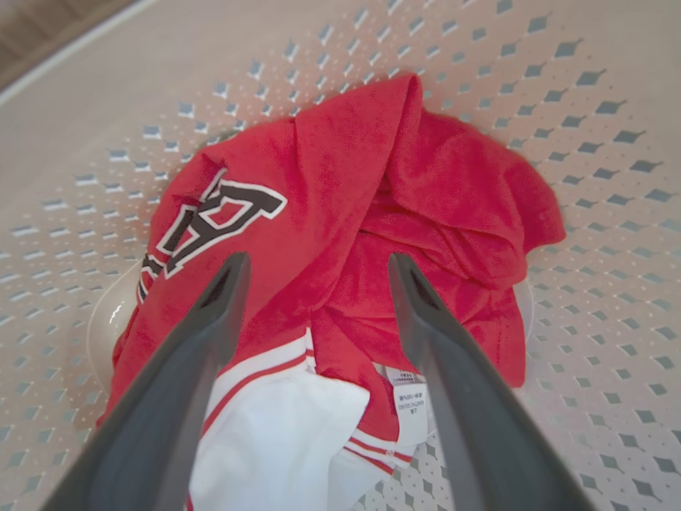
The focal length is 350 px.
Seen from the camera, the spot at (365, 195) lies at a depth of 5.9 inches.
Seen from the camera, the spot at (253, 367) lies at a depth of 6.6 inches.
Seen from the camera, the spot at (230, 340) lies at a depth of 3.4 inches.
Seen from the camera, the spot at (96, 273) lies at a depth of 5.8 inches.
